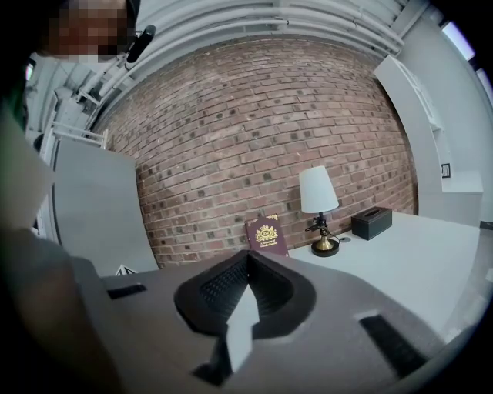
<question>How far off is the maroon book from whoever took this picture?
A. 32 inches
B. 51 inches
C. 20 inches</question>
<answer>C</answer>
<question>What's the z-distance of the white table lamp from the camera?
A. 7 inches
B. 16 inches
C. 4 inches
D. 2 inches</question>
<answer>B</answer>
